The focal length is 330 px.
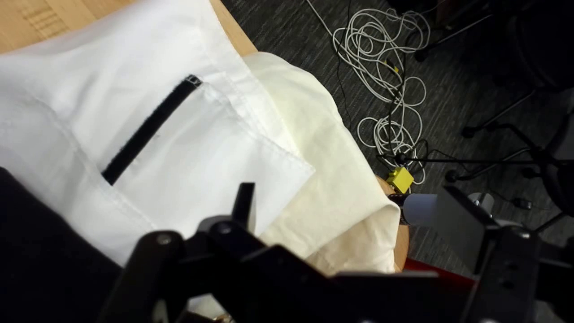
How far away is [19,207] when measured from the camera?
218mm

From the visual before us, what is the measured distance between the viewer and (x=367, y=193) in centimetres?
30.0

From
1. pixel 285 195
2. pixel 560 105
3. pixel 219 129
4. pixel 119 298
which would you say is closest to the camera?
pixel 119 298

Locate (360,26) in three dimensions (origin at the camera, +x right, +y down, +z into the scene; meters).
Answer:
(0.354, -0.659, 1.600)

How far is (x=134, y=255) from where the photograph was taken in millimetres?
97

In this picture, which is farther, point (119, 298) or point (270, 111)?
point (270, 111)

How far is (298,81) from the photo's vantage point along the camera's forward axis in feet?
1.144

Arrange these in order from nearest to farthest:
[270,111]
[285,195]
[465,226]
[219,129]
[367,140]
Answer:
[465,226]
[219,129]
[285,195]
[270,111]
[367,140]

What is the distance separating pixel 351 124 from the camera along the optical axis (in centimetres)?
154.3

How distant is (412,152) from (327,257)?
1475mm

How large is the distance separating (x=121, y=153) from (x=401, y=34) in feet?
5.803

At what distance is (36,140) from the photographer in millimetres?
230

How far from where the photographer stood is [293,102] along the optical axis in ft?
1.130

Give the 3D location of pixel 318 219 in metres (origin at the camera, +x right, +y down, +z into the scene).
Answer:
(0.027, 0.052, 0.293)

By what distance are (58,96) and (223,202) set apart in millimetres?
145

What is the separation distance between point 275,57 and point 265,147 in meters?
0.139

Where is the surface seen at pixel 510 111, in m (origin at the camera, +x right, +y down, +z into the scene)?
(1.390, -0.315, 2.050)

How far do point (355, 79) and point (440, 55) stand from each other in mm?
616

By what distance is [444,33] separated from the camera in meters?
1.802

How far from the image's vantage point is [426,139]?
5.681ft

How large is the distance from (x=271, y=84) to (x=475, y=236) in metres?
0.263

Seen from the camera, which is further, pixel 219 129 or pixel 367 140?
pixel 367 140

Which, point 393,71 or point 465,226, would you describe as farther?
point 393,71
